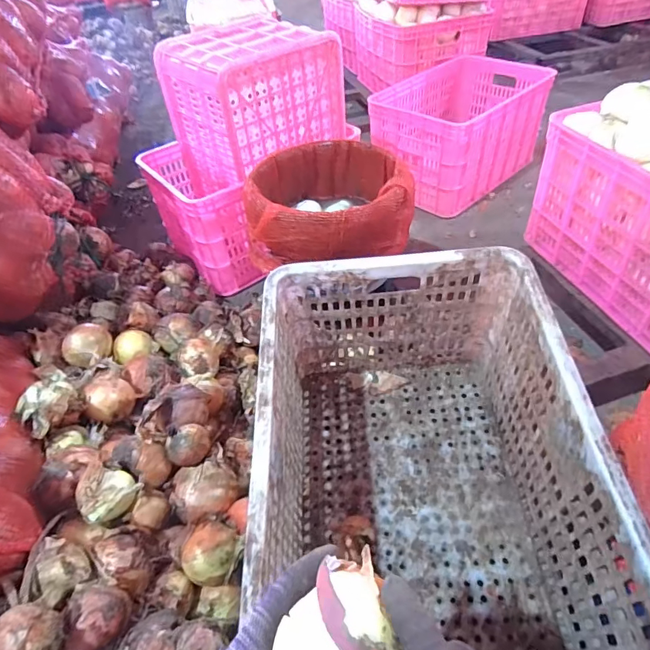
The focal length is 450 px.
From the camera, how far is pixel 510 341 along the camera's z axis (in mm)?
650

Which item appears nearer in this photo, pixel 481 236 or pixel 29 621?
pixel 29 621

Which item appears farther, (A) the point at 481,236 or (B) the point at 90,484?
(A) the point at 481,236

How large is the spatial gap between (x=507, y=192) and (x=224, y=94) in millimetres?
944

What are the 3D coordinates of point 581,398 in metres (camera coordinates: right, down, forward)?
(0.270, 0.077, 0.473)

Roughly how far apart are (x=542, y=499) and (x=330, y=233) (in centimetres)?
52.3

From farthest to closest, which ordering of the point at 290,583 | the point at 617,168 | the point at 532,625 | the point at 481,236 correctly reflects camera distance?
the point at 481,236 > the point at 617,168 > the point at 532,625 > the point at 290,583

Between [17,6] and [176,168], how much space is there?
0.489 m

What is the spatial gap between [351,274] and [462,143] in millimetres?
829

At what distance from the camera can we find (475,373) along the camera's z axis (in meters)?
0.802

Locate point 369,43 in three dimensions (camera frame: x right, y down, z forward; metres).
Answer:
(0.172, -1.075, 1.722)

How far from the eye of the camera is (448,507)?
2.205ft

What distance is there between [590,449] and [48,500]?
2.237 feet

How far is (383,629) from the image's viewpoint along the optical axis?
0.774 ft

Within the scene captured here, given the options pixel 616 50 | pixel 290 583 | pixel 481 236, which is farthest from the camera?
pixel 616 50

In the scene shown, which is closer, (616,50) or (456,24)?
(456,24)

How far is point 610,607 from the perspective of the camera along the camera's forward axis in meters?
0.443

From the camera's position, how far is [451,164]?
1299 mm

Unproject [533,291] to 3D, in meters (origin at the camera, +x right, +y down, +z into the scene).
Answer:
(0.262, -0.043, 0.567)

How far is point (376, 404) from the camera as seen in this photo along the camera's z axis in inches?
31.05

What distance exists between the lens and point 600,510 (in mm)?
439

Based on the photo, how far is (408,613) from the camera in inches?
9.22

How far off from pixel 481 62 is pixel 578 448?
5.077 feet
